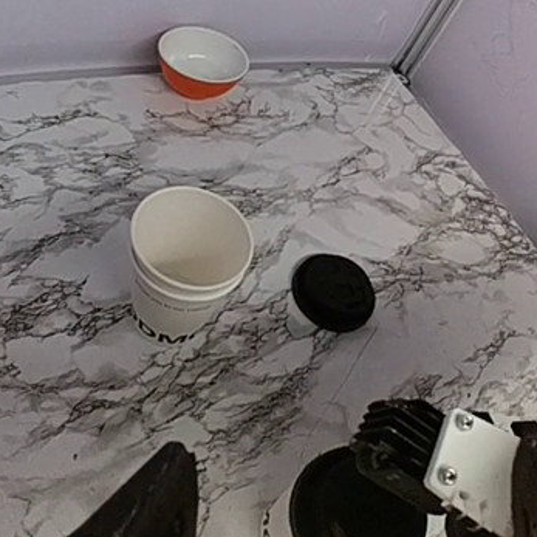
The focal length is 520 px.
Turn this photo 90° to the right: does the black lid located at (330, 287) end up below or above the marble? below
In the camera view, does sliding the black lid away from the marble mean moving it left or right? right
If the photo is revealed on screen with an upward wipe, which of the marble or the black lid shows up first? the marble
